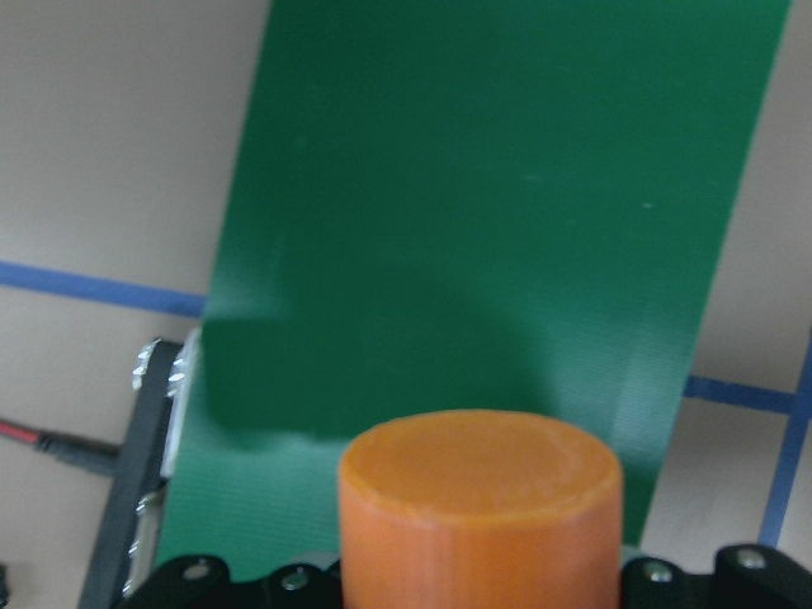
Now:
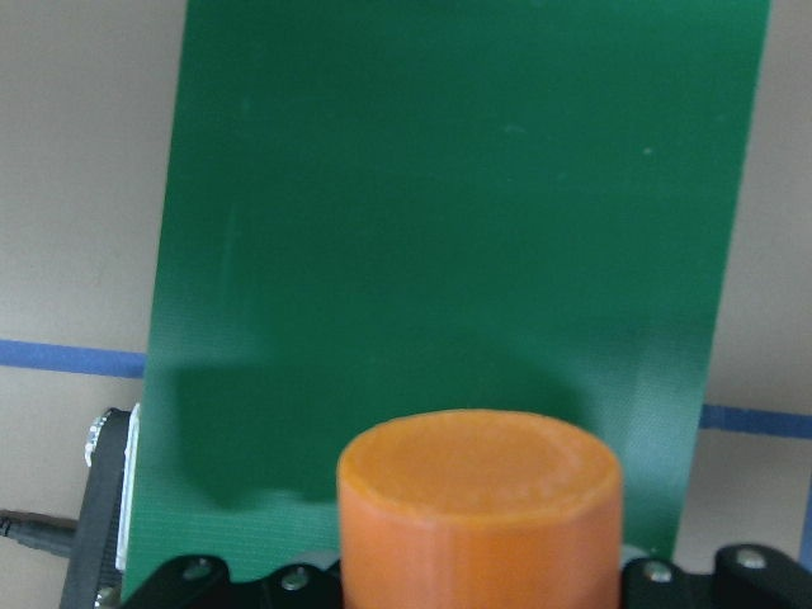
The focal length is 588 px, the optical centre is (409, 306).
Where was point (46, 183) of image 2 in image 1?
[105, 128]
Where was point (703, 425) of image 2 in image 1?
[687, 395]
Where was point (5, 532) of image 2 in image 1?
[45, 448]
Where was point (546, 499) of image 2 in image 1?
moved
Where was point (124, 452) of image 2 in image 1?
[169, 379]
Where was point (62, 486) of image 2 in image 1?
[102, 409]
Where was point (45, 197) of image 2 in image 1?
[103, 141]
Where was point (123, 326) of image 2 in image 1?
[168, 266]
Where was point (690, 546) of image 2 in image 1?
[668, 503]
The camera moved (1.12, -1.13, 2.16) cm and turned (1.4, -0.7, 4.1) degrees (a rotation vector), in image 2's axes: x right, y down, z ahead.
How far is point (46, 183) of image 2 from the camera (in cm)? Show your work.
Match in image 1: (105, 128)
Lens distortion: small
Without the rotation = (105, 128) rotated by (-1.4, 0.7, -4.1) degrees = (105, 166)
Shift in x = 105 - 46 = 59 px
Pixels from centre = 105 - 409 = -304 px
Depth = (focal length × move right - pixels from centre × move ahead) / shift = (588 × 1.12 - (-304) × 2.16) / 59 = (658.56 - (-656.64)) / 59 = 1315.2 / 59 = 22.3 cm
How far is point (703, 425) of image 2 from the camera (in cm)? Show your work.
Match in image 1: (687, 395)
Lens distortion: small
Without the rotation = (687, 395) rotated by (-1.4, 0.7, -4.1) degrees = (703, 390)
Shift in y = 390 - 425 = -35 px
Pixels from centre = 390 - 306 = 84 px
Depth = (focal length × move down - pixels from centre × move ahead) / shift = (588 × (-1.13) - 84 × 2.16) / (-35) = (-664.44 - 181.44) / (-35) = -845.88 / (-35) = 24.2 cm
